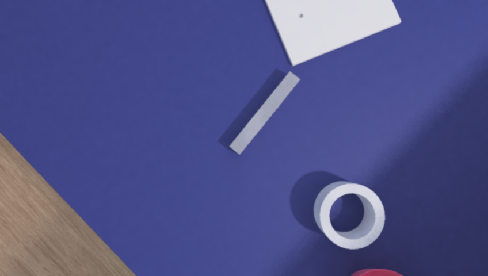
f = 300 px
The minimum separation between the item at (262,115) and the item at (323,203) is 15.6 cm.
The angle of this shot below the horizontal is 87 degrees.
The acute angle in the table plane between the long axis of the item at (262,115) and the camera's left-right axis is 51 degrees.
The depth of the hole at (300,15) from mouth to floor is 0.6 cm.
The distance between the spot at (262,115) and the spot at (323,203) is 18.1 cm.
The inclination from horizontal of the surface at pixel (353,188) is 0 degrees.
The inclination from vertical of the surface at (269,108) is 90 degrees.
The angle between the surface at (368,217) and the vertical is 0 degrees.
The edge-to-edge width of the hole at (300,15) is 0.9 cm.
